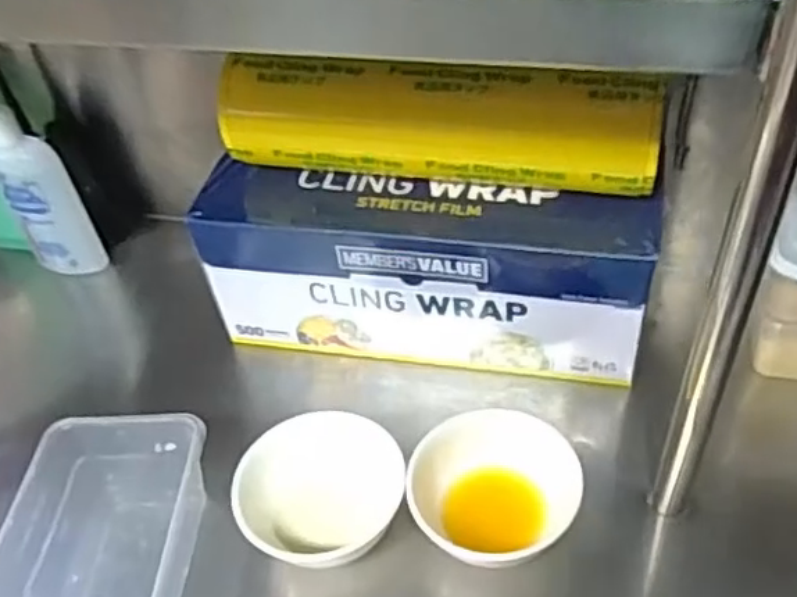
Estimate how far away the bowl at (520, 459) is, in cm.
57.6
